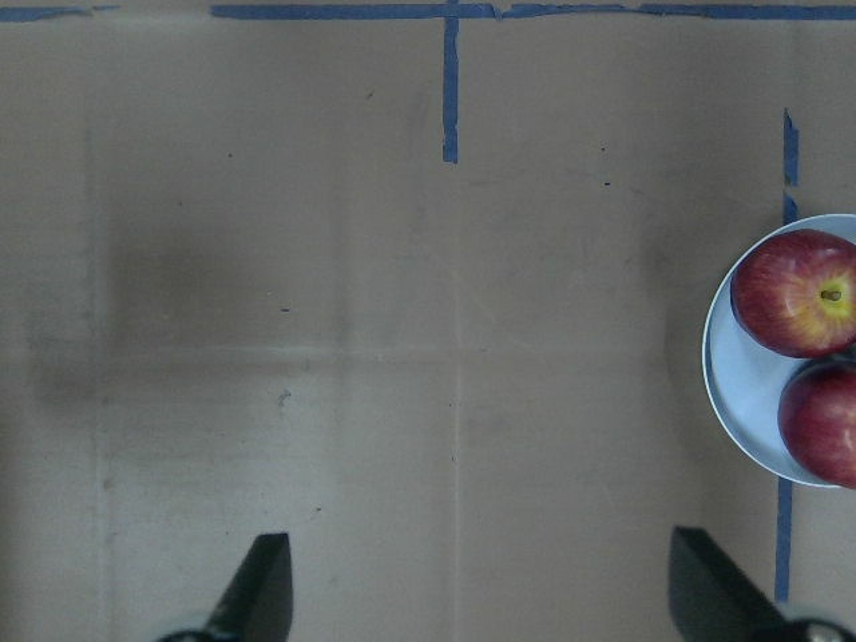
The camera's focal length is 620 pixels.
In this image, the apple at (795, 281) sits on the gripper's right.
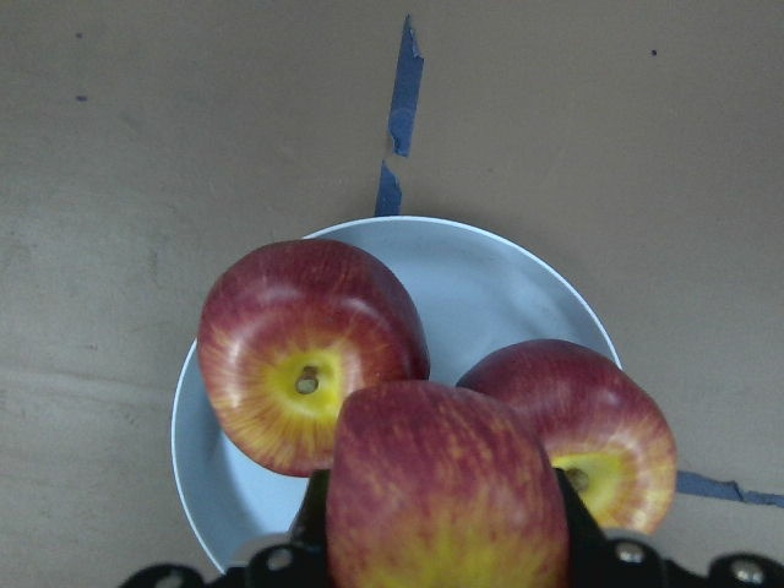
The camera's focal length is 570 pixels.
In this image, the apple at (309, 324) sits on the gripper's left.
